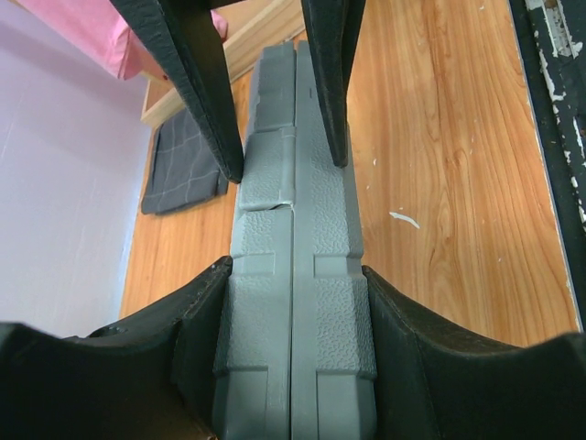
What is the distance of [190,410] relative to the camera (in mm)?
89

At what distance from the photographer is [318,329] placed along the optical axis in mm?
101

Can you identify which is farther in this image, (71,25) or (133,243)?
(133,243)

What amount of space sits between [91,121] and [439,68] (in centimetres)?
69.9

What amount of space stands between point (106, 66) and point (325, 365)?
21.66 inches

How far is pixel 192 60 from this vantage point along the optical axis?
11.0cm

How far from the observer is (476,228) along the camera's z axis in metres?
0.27

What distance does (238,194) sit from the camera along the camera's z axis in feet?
0.44

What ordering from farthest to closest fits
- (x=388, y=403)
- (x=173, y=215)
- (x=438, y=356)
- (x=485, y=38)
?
1. (x=173, y=215)
2. (x=485, y=38)
3. (x=388, y=403)
4. (x=438, y=356)

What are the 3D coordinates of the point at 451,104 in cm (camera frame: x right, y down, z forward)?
(13.6, -10.5, 31.5)

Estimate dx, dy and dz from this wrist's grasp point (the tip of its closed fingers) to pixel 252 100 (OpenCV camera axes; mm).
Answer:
(-21, -75, 16)

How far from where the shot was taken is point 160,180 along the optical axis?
659mm

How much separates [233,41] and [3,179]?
1.503 feet

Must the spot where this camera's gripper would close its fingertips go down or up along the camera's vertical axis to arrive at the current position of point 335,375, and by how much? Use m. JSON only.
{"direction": "down", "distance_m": 0.022}

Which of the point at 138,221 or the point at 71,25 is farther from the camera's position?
the point at 138,221

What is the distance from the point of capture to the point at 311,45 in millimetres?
107

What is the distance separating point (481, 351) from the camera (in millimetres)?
60

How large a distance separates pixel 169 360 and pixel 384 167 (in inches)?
12.05

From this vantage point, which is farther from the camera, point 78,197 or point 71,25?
point 78,197

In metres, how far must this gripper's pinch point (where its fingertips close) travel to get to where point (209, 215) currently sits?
0.42

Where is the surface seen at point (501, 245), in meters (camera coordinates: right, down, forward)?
(0.148, 0.016, 0.259)

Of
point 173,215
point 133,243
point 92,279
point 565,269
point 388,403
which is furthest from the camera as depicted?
point 133,243

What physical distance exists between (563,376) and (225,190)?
511 mm

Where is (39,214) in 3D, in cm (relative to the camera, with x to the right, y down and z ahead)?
(-46.4, -1.5, 63.4)

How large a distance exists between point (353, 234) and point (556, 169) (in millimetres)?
213

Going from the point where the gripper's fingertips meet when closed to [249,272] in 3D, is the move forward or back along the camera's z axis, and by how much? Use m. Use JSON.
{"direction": "back", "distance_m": 0.036}

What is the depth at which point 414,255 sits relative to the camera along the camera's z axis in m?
0.30
